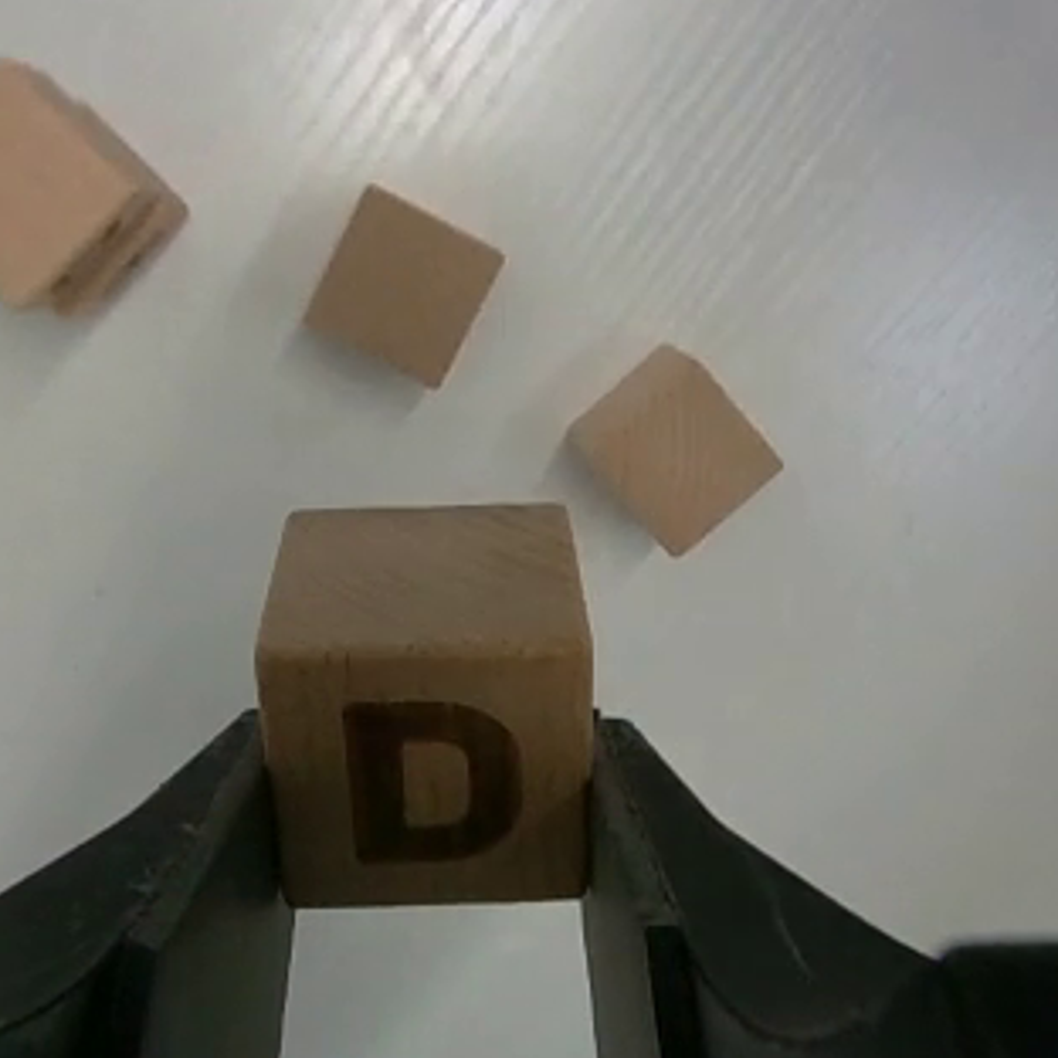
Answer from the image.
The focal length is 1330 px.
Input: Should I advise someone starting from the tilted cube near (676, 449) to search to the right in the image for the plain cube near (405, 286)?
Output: No
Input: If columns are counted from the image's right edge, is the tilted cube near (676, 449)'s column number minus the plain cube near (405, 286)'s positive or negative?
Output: Negative
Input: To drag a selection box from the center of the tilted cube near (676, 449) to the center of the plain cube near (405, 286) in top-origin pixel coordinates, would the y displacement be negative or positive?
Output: Negative
